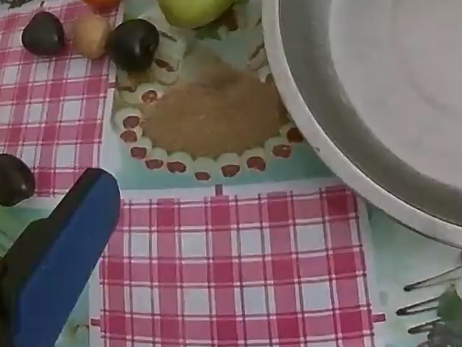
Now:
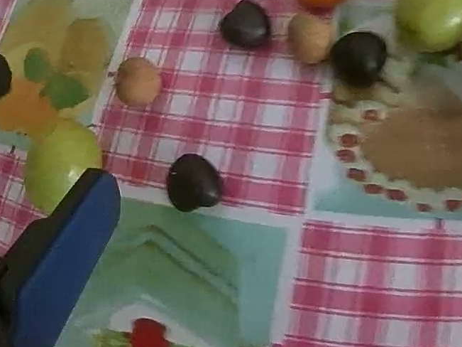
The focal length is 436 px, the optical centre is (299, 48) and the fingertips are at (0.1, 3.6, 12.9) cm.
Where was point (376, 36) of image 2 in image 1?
[146, 22]
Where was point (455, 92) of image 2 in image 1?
[227, 62]
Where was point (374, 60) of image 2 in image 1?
[138, 44]
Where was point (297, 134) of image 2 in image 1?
[90, 124]
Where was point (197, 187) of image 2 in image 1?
[11, 183]
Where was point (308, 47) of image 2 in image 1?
[87, 44]
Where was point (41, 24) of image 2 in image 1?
out of view
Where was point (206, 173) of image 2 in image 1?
[17, 170]
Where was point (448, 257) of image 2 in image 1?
[233, 221]
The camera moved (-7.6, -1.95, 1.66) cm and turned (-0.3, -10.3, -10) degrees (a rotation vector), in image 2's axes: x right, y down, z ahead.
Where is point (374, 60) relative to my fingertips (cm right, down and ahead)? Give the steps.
Same point in image 1: (138, 44)
Lens distortion: small
Without the rotation = (138, 44) rotated by (0.3, 10.3, 10) degrees = (225, 22)
Shift in x = 225 − 374 = -149 px
Pixels from centre = 225 − 299 = -74 px
Depth = (focal length × move right − pixels from centre × move ahead) ÷ shift = (436 × (-7.6) − (-74) × 1.66) ÷ (-149) = (-3313.6 − (-122.84)) ÷ (-149) = -3190.76 ÷ (-149) = 21.4 cm
Right of the camera = (x − centre x) × depth ÷ focal length = (374 − 299) × 21.4 ÷ 436 = 3.7 cm
Down from the camera = (y − centre y) × depth ÷ focal length = (60 − 48) × 21.4 ÷ 436 = 0.6 cm
From the fingertips = (right, down, depth) − fingertips = (3.7, 0.6, 21.4) − (0.1, 3.6, 12.9) = (3.6, -3.0, 8.5) cm
Would closing now pinch that exact spot? no
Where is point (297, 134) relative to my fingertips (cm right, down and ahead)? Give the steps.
Same point in image 1: (90, 124)
Lens distortion: too large to triangulate
Estimated depth ≈ 21.0 cm
Right of the camera = (x − centre x) × depth ÷ focal length = (297 − 299) × 21.0 ÷ 436 = -0.1 cm
Down from the camera = (y − centre y) × depth ÷ focal length = (134 − 48) × 21.0 ÷ 436 = 4.1 cm
From the fingertips = (right, down, depth) − fingertips = (-0.1, 4.1, 21.0) − (0.1, 3.6, 12.9) = (-0.2, 0.5, 8.1) cm
Would closing now pinch that exact spot? no
